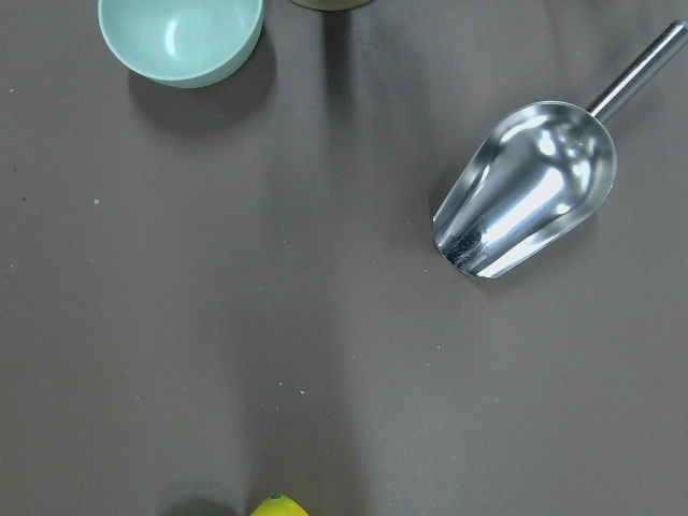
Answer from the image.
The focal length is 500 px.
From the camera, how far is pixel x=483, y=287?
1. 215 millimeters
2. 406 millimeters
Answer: 2.
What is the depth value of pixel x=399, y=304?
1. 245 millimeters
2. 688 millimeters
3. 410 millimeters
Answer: 3.
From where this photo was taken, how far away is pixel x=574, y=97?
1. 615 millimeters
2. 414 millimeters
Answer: 2.
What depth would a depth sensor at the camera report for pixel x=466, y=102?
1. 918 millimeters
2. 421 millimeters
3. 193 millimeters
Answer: 2.
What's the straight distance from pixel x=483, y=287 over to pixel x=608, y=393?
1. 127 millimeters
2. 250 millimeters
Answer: 1.
